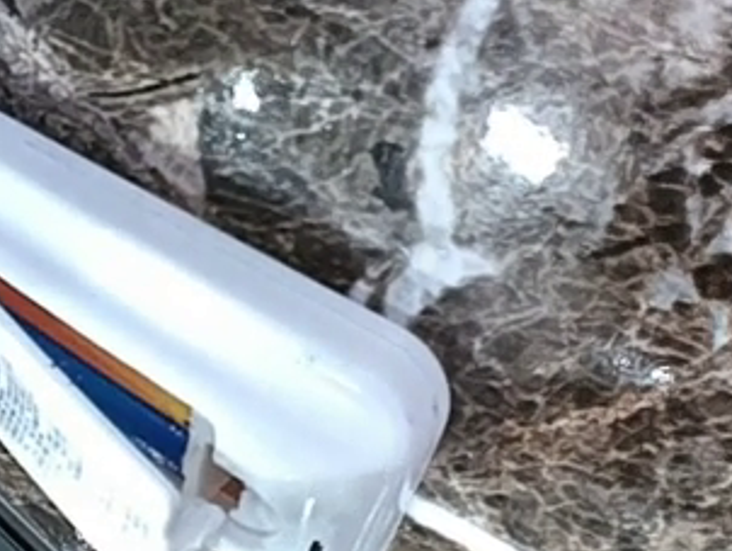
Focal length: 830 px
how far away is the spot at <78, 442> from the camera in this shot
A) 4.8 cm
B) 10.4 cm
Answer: B)
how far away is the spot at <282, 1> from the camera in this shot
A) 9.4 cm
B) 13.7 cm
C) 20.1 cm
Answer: A)
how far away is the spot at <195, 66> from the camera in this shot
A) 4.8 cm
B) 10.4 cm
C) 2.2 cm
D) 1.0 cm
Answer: B)
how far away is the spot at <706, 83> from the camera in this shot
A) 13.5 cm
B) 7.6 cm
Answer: B)
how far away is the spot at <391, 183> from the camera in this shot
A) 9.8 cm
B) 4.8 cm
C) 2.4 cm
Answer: A)
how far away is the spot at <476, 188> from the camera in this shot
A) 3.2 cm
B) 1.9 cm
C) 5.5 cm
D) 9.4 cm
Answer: D)
